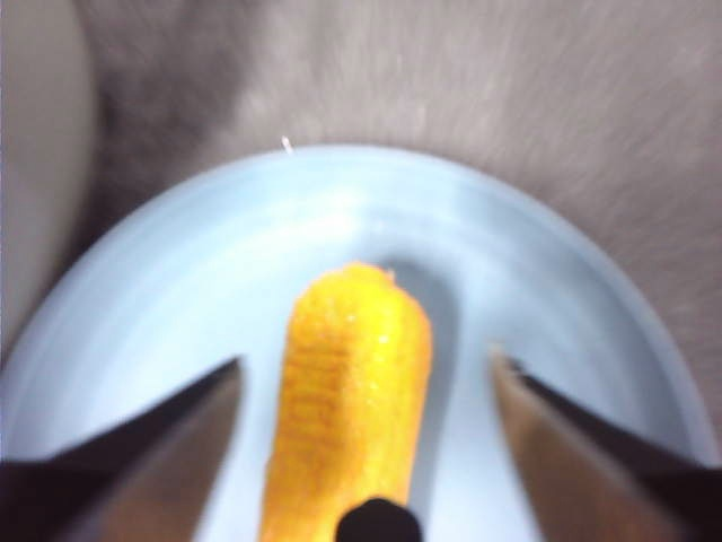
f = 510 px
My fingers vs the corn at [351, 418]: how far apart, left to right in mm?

4 millimetres to the left

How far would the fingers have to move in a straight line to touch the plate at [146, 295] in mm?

about 81 millimetres

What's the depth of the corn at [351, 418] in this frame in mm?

about 123 millimetres

